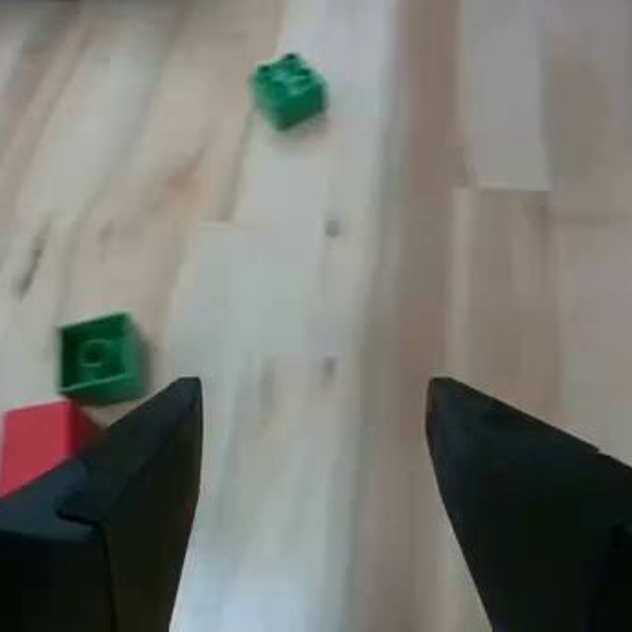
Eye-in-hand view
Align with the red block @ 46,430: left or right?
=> left
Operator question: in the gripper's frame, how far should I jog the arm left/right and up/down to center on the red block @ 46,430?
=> 0.095 m left, 0.069 m down
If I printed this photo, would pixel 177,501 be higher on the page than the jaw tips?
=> no
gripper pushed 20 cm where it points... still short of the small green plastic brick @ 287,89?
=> yes
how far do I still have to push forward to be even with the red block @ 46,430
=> 0.104 m
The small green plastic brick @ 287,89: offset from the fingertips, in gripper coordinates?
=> 0.003 m right, 0.057 m up, 0.251 m forward
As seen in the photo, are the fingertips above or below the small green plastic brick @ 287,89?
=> below
